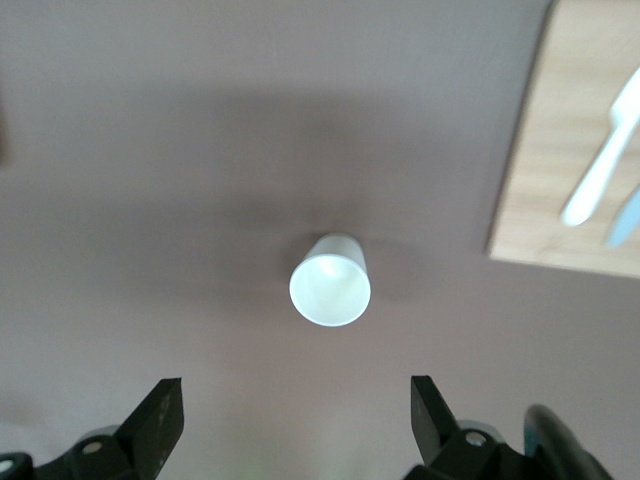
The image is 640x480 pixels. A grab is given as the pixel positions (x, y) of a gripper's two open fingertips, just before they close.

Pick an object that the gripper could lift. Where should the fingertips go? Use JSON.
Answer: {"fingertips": [[291, 264], [376, 284]]}

